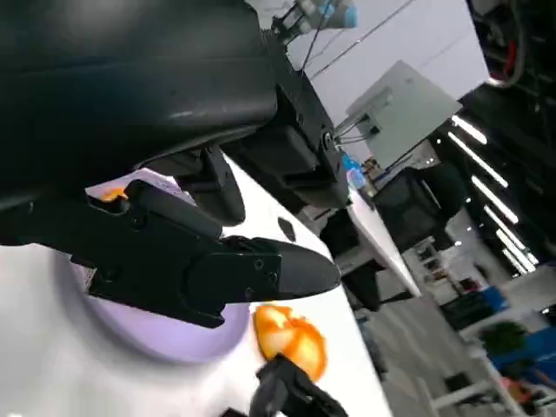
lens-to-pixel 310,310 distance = 0.6 m
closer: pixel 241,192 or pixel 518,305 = Pixel 241,192
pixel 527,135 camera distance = 4.1 m
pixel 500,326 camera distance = 5.3 m
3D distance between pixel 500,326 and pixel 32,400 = 6.5 m
